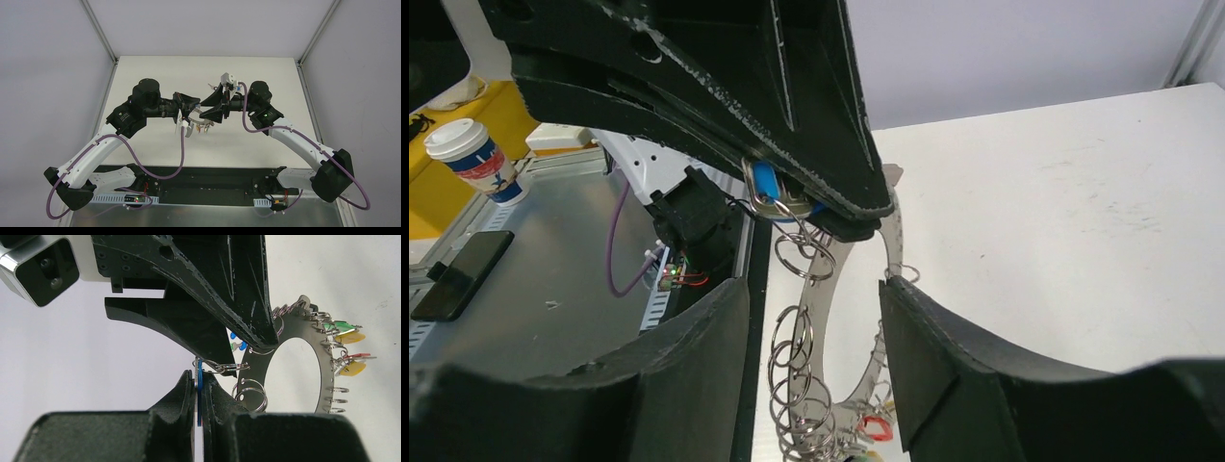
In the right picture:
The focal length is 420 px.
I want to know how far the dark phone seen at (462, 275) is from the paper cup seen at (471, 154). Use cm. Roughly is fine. ~20 centimetres.
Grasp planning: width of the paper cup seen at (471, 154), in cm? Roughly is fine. ~8 centimetres.
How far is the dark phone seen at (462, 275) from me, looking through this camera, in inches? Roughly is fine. ~25 inches.
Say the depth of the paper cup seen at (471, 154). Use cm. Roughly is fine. ~69 centimetres.
